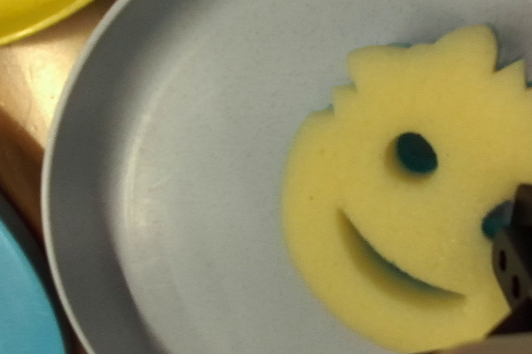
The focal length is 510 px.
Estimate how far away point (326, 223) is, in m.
0.17
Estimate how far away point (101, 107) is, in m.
0.18
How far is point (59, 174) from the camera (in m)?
0.18
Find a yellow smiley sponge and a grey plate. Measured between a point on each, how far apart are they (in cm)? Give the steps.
Yellow smiley sponge: pixel (437, 133), depth ≈ 14.8 cm
Grey plate: pixel (221, 347), depth ≈ 23.3 cm
Gap in the image plane ≈ 11.5 cm
Depth gap = 23.3 - 14.8 = 8.5 cm
Distance = √(gap in the image plane² + depth gap²) = √(11.5² + 8.5²) = 14.3 cm
